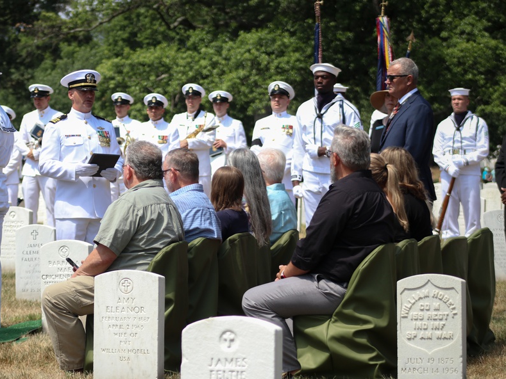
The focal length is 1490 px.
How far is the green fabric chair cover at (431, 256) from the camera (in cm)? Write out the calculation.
Edge pixels: (428, 236), (431, 273)
Physical size ~ 26.8 cm
Size in the image = sqrt((431 - 428)**2 + (273 - 236)**2) = 37 px
Depth = focal length * physical size / size in the image = 1490 * 26.8 / 37 = 1079.2 cm
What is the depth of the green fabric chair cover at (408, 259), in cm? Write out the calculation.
Edge pixels: (405, 239), (407, 277)
Physical size ~ 24.8 cm
Size in the image = sqrt((407 - 405)**2 + (277 - 239)**2) = 38 px
Depth = focal length * physical size / size in the image = 1490 * 24.8 / 38 = 972.4 cm
